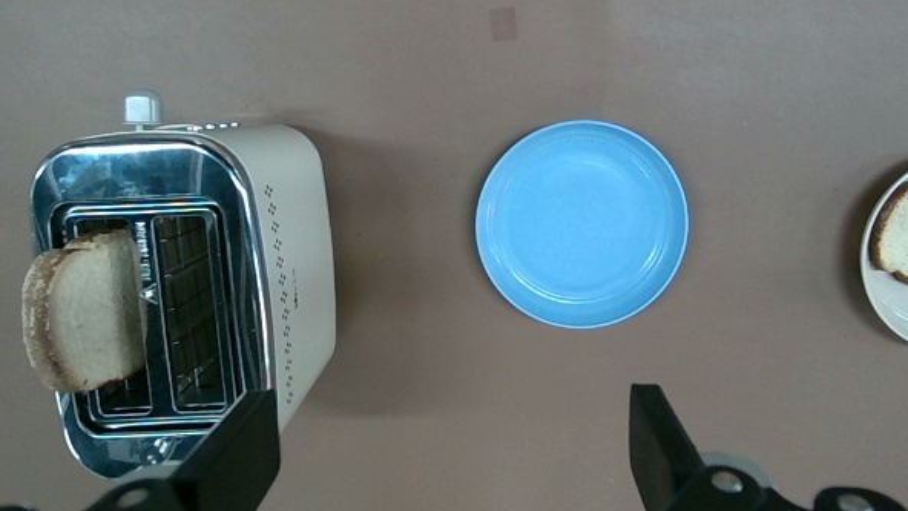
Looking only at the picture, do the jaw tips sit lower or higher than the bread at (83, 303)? lower
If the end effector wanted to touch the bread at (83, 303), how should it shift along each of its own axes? left 255mm, down 39mm and forward 211mm
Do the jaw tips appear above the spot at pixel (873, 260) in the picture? no
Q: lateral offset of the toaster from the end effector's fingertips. left 174mm
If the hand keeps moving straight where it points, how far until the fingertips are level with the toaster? roughly 232mm
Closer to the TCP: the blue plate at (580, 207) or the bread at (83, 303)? the bread
